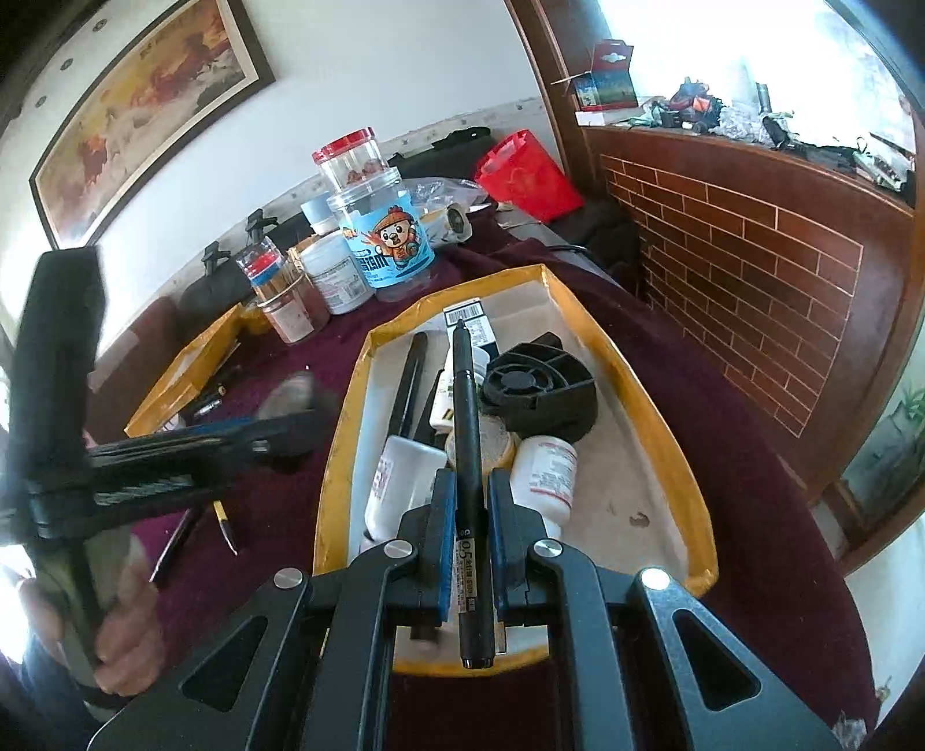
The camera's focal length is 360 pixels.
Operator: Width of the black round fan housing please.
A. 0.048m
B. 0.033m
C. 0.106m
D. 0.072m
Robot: D.
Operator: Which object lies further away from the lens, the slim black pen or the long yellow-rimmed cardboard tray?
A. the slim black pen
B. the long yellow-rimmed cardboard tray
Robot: B.
